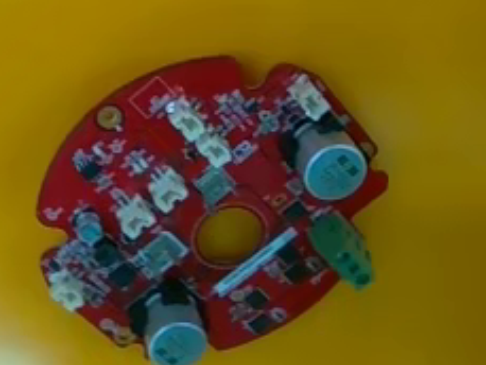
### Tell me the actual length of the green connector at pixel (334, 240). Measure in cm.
2.2 cm.

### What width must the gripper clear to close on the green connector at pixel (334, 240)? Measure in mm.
12 mm.

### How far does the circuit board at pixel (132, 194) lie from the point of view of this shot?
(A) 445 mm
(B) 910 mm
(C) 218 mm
C

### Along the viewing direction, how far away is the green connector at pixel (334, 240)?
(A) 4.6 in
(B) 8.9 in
B

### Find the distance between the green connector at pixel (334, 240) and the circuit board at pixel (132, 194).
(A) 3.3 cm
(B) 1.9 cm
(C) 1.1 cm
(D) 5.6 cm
D

